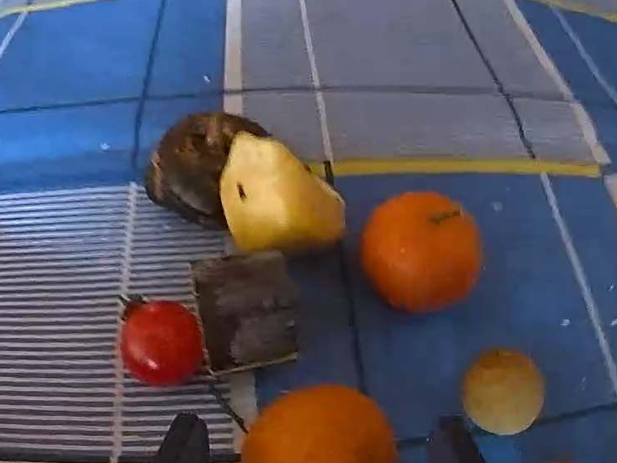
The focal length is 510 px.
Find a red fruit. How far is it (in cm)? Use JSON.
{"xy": [161, 333], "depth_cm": 13.6}
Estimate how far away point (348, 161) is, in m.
0.199
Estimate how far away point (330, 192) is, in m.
0.166
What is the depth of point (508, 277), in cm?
18.0
